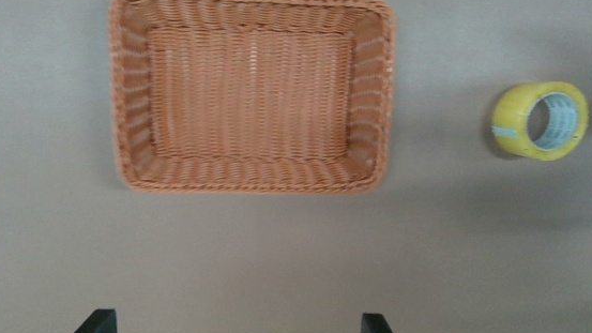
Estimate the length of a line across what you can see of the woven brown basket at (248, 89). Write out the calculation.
Actual span: about 34.1 cm
Edges: (114, 87), (391, 89)
Apparent span = sqrt((391 - 114)^2 + (89 - 87)^2) = 277 px
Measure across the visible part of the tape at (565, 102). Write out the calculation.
Actual span: about 10.7 cm
Edges: (540, 82), (540, 159)
Apparent span = 159 - 82 = 77 px
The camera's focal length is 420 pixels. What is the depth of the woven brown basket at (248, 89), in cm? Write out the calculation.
Depth = focal length * actual span / apparent span = 420 * 34.1 / 277 = 51.7 cm
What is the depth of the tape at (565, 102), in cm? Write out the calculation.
Depth = focal length * actual span / apparent span = 420 * 10.7 / 77 = 58.4 cm
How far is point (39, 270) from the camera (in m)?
0.59
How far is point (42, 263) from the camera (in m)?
0.59
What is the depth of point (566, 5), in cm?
59.5
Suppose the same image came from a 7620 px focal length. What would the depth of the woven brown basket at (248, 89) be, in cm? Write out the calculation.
Depth = focal length * actual span / apparent span = 7620 * 34.1 / 277 = 938.1 cm
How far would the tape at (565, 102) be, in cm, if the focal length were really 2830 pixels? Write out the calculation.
Depth = focal length * actual span / apparent span = 2830 * 10.7 / 77 = 393.3 cm
